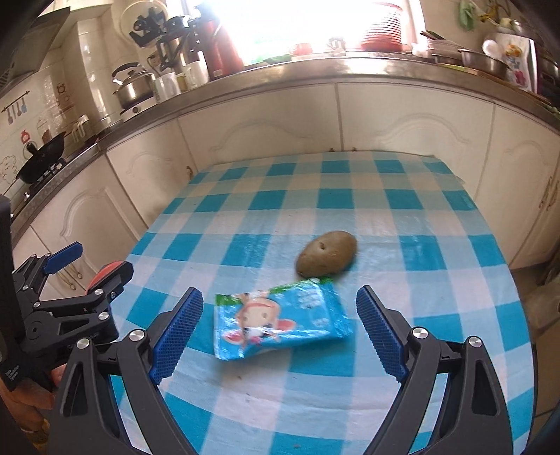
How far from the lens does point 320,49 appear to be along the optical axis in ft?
2.280

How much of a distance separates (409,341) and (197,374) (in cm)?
18.6

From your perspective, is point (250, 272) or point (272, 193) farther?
point (272, 193)

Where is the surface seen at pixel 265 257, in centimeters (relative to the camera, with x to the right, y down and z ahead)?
(-1.8, 3.7, 26.3)

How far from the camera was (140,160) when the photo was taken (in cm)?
59.6

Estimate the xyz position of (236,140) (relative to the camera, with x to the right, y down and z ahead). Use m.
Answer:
(-0.107, -0.215, 0.498)

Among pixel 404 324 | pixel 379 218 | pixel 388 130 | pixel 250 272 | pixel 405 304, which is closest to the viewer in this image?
pixel 404 324

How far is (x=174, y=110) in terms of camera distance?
44.2 centimetres

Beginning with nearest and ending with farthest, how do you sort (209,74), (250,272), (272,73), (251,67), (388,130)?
1. (250,272)
2. (272,73)
3. (388,130)
4. (209,74)
5. (251,67)

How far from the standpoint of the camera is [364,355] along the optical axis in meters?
0.151

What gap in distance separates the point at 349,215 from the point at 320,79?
28.8 centimetres

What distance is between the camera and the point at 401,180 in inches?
13.27

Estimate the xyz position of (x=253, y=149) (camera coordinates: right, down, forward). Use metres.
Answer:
(-0.066, -0.193, 0.508)

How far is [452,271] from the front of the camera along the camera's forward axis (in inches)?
7.30

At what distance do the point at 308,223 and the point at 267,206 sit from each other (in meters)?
0.084

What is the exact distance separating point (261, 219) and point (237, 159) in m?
0.282

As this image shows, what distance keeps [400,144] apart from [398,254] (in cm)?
31.8

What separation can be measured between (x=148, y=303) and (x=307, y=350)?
20.9cm

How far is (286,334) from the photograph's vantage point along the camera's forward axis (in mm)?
168

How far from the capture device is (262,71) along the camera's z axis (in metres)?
0.351

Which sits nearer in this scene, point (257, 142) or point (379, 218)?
point (379, 218)

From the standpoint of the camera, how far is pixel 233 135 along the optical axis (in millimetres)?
490

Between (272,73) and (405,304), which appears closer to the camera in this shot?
(405,304)
